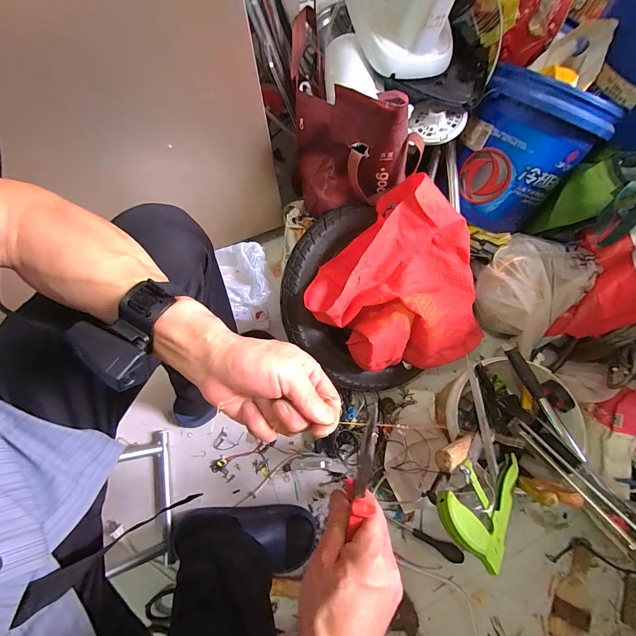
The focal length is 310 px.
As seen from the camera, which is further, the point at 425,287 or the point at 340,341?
the point at 340,341

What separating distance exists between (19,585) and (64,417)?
6.43 inches

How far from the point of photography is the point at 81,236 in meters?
0.277

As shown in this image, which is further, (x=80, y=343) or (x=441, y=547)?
(x=441, y=547)

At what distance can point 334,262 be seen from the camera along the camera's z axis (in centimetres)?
58.4

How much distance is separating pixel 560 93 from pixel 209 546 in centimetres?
98.7

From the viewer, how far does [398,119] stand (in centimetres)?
46.7

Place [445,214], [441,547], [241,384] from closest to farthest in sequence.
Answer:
[241,384] < [445,214] < [441,547]

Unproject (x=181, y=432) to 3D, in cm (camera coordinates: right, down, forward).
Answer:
(-30.9, 26.1, 69.8)

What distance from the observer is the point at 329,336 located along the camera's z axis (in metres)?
0.617

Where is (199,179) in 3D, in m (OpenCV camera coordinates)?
(-0.268, -0.312, 0.695)

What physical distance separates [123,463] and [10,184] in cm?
61.5

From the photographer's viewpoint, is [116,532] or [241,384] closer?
[241,384]

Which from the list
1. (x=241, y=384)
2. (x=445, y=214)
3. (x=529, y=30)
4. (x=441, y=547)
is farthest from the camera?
(x=529, y=30)

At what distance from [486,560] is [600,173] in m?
0.673

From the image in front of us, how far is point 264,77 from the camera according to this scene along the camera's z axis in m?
0.725

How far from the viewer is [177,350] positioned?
27.1 cm

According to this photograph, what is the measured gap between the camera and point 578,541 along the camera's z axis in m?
0.614

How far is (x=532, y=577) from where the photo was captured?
59.6 centimetres

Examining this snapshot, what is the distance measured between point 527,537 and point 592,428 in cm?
26.1

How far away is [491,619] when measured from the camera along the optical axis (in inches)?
22.88

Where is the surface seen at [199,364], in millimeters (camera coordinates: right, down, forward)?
(-102, 39, 264)

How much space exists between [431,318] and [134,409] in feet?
2.250
